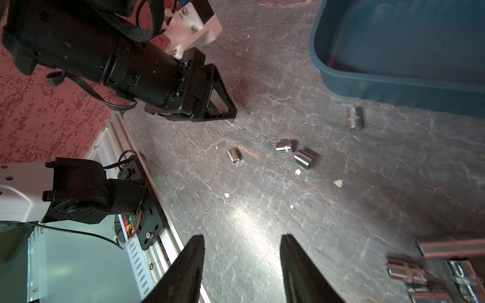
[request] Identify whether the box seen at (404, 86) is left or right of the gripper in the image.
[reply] right
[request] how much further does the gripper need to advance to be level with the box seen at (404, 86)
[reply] 0.094 metres
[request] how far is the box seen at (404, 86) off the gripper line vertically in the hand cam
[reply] 0.067 metres up
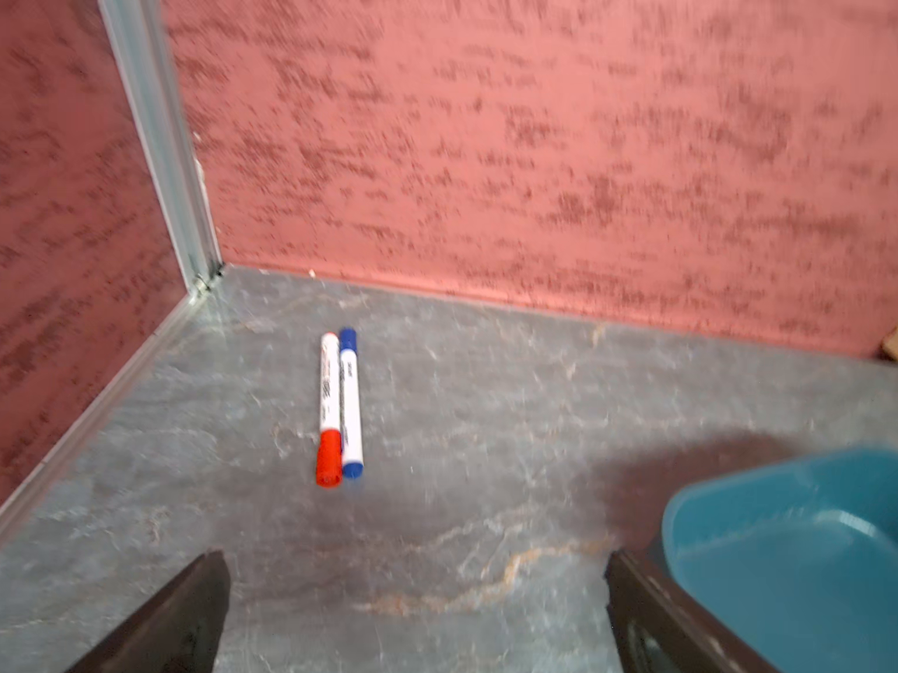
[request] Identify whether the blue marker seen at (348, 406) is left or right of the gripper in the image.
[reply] left
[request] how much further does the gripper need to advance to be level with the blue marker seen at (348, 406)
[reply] 0.197 metres
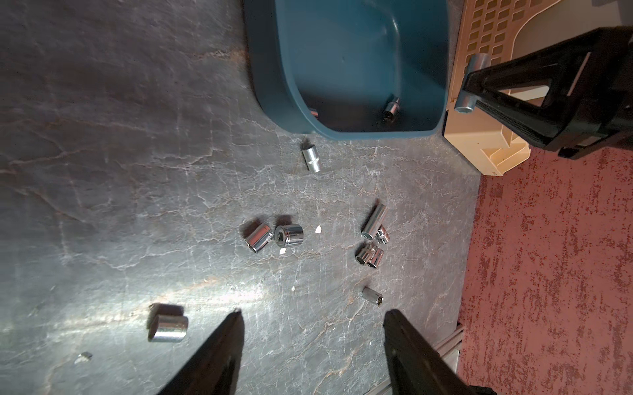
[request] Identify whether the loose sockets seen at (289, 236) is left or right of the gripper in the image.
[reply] left
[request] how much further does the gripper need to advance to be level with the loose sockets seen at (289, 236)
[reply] 0.102 metres
